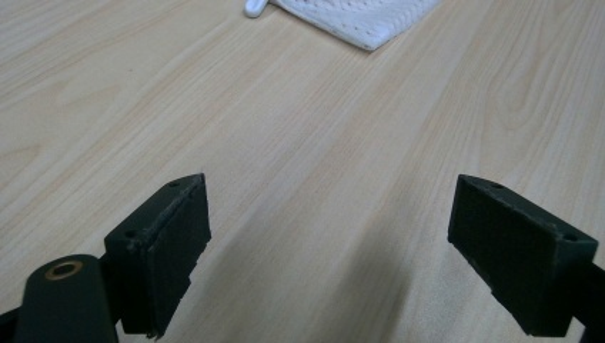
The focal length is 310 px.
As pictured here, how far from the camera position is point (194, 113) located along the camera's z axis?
14.4 centimetres

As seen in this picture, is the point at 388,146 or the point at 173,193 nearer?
the point at 173,193

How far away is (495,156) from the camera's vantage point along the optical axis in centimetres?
14.5

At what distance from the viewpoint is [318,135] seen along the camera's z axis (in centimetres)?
14.3

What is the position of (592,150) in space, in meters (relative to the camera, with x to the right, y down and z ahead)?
(0.142, -0.010, 0.150)

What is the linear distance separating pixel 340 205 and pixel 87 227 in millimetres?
97

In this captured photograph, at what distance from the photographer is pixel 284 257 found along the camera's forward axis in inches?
4.54

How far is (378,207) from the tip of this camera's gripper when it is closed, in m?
0.027

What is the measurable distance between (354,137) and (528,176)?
0.081 meters

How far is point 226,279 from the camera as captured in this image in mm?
110

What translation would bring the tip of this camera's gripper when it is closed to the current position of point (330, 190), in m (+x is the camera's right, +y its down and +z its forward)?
(0.002, 0.000, 0.016)

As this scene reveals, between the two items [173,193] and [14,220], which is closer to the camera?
[173,193]

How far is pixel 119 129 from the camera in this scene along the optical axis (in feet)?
0.449

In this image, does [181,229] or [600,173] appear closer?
[181,229]

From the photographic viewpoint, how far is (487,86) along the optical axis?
0.166 meters

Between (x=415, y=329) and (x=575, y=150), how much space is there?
0.400 feet

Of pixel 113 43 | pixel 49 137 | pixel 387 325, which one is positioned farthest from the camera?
pixel 113 43

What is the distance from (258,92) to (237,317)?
101mm

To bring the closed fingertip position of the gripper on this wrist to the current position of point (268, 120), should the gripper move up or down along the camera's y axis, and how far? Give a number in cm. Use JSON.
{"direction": "up", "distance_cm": 3.1}

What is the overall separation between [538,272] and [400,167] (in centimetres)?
7.6

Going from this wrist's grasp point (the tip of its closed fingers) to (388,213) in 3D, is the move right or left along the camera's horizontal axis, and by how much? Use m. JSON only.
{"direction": "right", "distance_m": 0.026}

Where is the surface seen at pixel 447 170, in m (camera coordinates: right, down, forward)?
(0.065, 0.000, 0.139)

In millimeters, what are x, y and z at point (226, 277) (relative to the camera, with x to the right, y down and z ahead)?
(-27, 38, 111)

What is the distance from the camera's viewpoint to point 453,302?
4.41 inches

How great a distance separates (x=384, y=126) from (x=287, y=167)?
2.04 inches

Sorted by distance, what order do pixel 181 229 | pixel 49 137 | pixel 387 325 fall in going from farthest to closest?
pixel 49 137 > pixel 387 325 > pixel 181 229

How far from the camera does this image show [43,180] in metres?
0.123
